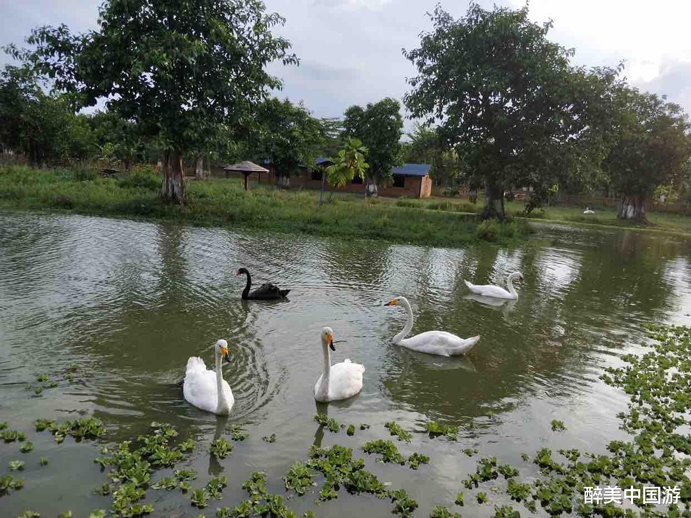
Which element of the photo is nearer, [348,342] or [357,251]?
[348,342]

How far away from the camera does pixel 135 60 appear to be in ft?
66.1

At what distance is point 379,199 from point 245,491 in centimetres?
4189

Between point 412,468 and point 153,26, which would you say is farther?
point 153,26

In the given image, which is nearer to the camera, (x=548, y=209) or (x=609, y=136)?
(x=609, y=136)

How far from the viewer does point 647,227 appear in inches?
1687

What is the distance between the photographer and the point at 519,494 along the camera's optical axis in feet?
17.5

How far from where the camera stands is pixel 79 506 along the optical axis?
15.5 feet

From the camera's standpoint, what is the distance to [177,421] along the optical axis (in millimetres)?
6359

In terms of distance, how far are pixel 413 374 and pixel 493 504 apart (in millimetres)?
3348

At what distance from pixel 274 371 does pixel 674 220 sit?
56.8 m

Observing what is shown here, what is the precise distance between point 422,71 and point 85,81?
1884 centimetres

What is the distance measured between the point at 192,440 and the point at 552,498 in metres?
4.06

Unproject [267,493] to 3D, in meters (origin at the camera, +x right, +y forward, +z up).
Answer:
(-0.79, 5.03, -2.37)

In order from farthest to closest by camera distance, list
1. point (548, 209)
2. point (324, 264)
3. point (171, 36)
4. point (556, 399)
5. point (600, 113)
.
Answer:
point (548, 209), point (600, 113), point (171, 36), point (324, 264), point (556, 399)

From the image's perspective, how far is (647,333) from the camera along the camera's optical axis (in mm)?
11383

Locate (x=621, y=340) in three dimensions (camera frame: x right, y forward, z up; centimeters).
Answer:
(593, 1073, -176)

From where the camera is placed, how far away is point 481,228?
2395 cm

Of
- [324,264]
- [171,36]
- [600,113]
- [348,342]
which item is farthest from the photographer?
[600,113]

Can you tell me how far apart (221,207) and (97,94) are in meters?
7.31

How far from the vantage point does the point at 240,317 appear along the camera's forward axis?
414 inches

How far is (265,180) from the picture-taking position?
59.9m

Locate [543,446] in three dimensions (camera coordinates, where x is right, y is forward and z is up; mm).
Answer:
(2533, 6387, -2391)
